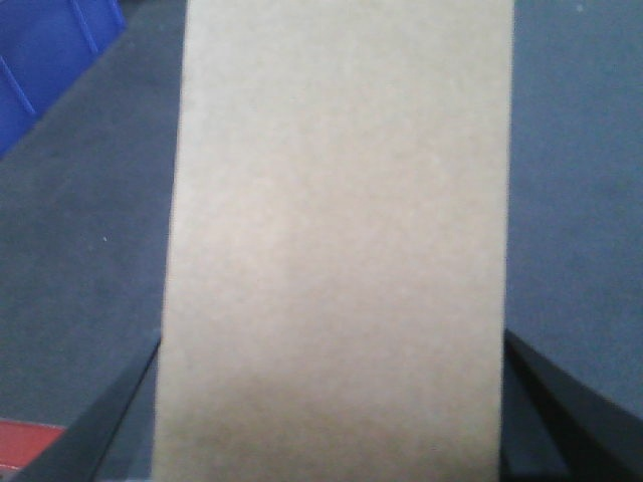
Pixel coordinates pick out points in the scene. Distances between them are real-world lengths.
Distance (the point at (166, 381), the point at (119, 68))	89.7 cm.
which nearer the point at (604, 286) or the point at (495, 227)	The point at (495, 227).
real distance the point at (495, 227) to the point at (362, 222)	2.1 cm.
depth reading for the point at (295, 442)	7.7 cm.
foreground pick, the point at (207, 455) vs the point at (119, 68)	The point at (207, 455).
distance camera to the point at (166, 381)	7.9 cm.
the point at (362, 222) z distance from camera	7.9 cm.
